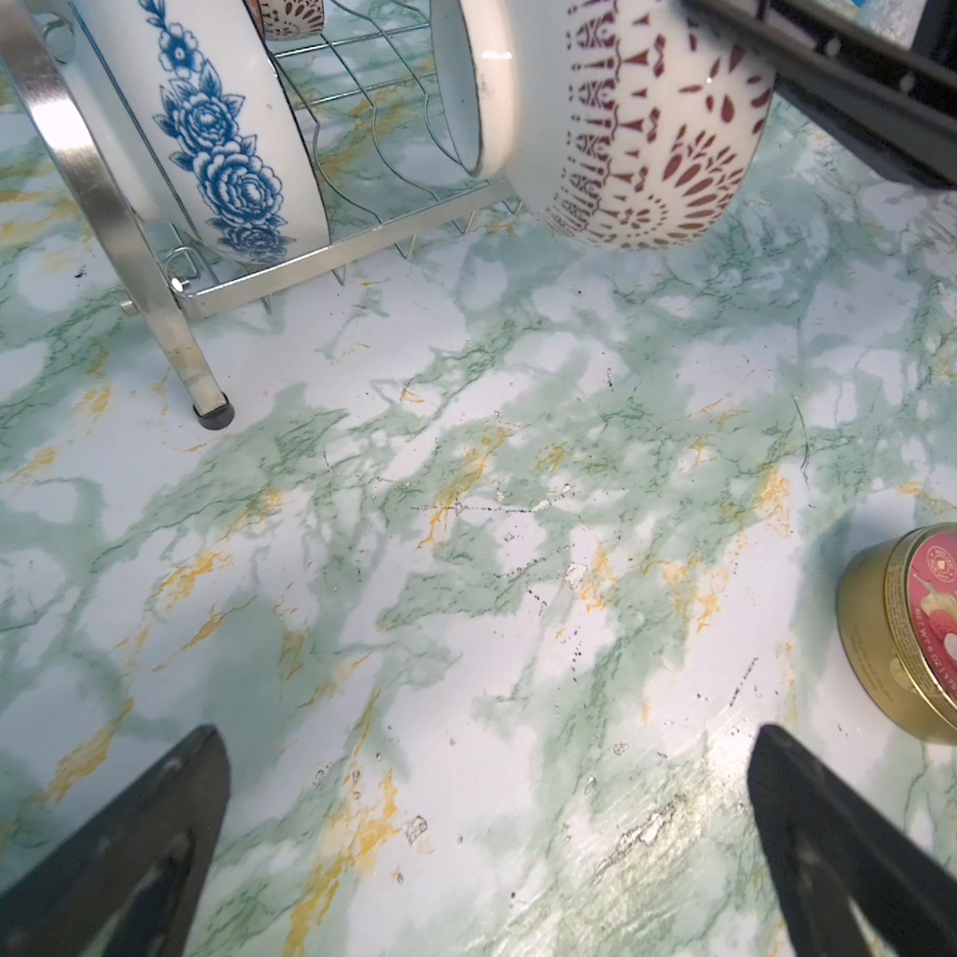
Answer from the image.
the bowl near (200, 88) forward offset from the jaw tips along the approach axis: 12.6 cm
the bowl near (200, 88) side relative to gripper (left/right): left
